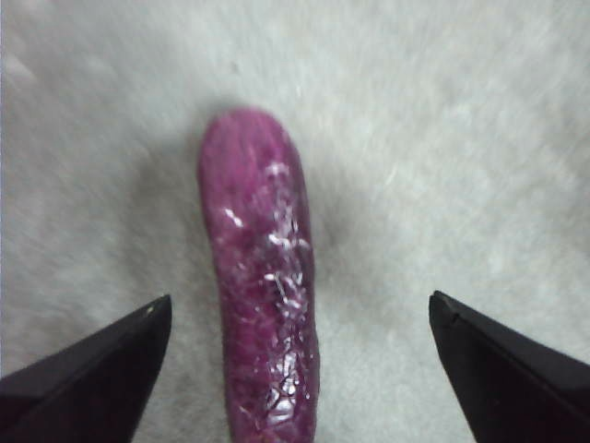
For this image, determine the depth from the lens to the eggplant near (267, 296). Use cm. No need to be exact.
14 centimeters
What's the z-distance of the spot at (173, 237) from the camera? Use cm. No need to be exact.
18 centimeters
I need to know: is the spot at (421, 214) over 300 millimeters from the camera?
no
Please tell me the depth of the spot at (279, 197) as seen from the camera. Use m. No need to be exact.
0.15 meters
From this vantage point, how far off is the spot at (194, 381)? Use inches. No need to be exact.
7 inches
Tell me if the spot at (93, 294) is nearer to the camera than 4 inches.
no
